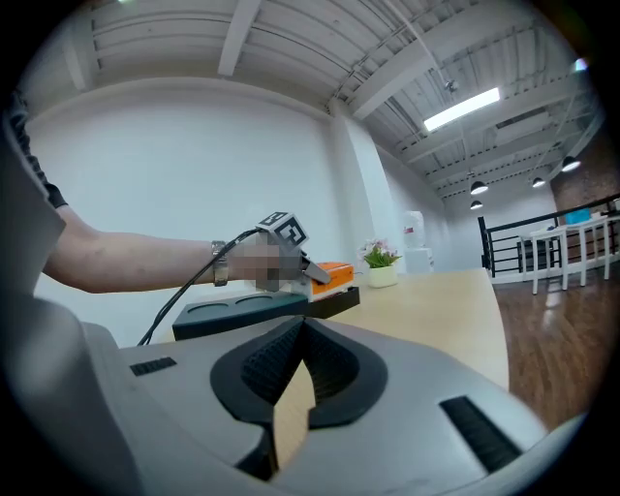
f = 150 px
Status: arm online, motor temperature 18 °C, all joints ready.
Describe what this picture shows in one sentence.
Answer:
A wide-angle view over a grey gripper shows a person's arm reaching across a light wooden table with an orange item, dark containers and a potted flowering plant in a white-walled room.
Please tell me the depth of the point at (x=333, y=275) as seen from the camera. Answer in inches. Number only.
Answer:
13.6
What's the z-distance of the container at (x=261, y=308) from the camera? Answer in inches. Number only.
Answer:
8.8
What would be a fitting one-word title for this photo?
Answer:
Workspace
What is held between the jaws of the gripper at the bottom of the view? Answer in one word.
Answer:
Nothing
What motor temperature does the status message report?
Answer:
The motor temperature is reported as 18 °C.
